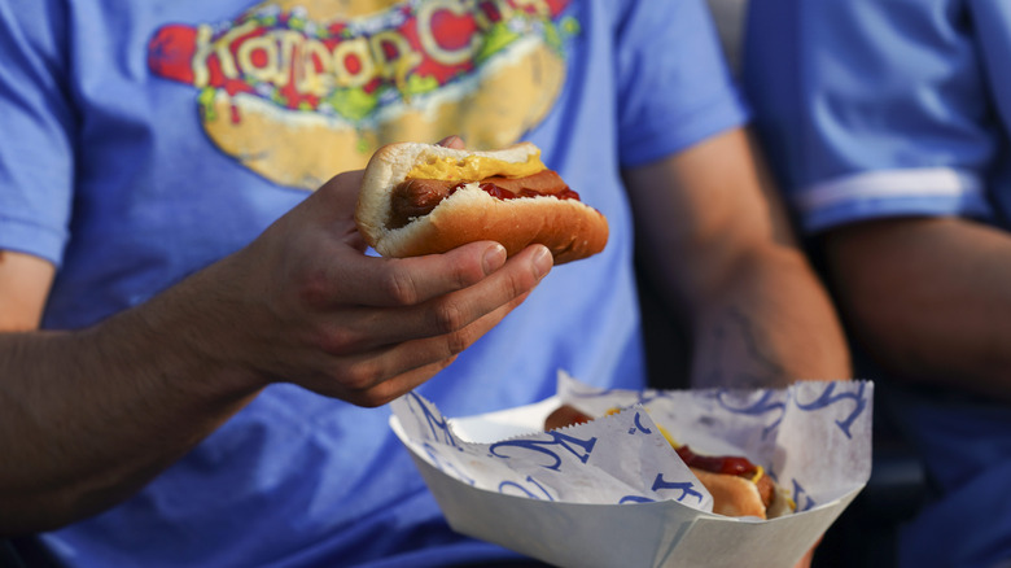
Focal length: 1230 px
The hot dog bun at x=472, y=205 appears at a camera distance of 65.7cm.
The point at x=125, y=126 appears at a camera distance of 91.5cm.
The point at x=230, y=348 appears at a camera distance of 72.6cm.
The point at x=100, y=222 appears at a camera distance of 93.2cm.
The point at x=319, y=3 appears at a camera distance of 97.8cm.
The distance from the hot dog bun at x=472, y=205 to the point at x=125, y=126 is 37.7cm.
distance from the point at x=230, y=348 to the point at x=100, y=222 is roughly 26.5cm
